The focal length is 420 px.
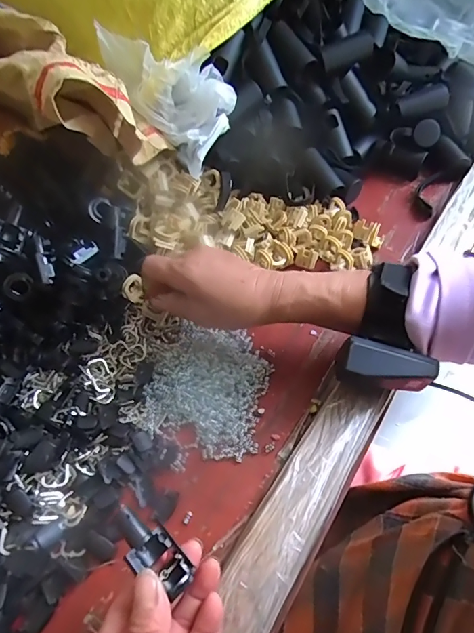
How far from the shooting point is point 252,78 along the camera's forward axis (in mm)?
456

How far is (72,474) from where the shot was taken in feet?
1.044

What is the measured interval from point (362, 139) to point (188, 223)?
259 mm

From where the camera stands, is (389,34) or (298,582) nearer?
(298,582)

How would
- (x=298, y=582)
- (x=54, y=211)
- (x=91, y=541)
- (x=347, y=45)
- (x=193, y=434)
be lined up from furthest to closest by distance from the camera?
(x=347, y=45) > (x=54, y=211) > (x=193, y=434) > (x=91, y=541) > (x=298, y=582)

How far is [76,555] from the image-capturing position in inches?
11.38

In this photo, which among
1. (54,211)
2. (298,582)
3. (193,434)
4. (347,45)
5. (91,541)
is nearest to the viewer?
(298,582)

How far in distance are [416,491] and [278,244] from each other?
259mm

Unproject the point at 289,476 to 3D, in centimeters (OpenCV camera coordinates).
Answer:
(3.8, 11.4, 30.4)

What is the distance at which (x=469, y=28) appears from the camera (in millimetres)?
543

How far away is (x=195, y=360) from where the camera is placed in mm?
361

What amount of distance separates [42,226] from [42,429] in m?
0.195

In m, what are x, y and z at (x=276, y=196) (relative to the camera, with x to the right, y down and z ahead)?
(0.045, -0.136, 0.479)

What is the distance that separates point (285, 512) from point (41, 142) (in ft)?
1.284

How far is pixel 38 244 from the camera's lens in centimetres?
39.5

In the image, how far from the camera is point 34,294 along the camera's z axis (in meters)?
0.393

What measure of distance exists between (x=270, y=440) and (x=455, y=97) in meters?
0.484

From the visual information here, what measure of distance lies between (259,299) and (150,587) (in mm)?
191

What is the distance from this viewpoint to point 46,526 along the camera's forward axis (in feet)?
0.969

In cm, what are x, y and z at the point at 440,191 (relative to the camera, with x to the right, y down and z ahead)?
(24.4, -15.0, 50.8)

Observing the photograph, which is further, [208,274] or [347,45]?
[347,45]

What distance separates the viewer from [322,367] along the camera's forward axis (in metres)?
0.375

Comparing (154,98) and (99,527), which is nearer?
(99,527)
